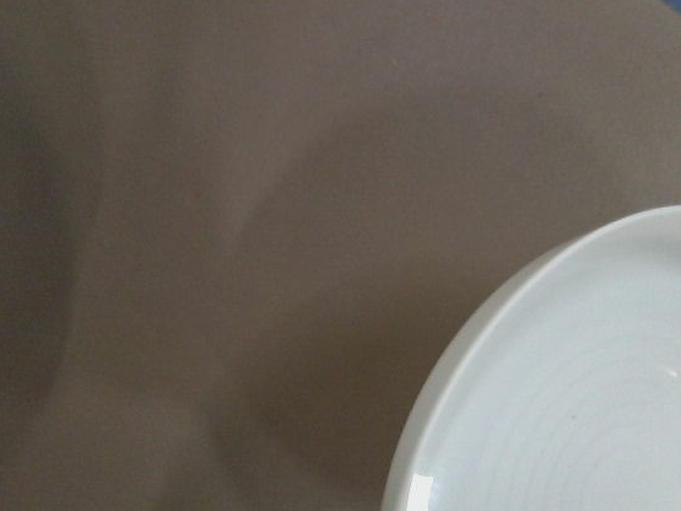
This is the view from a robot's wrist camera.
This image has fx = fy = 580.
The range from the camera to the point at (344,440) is 19.9 cm.
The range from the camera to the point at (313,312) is 18.9 cm.
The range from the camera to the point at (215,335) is 17.7 cm.
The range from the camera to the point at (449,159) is 20.2 cm.
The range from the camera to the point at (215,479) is 18.3 cm.
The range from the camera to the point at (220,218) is 17.3 cm.
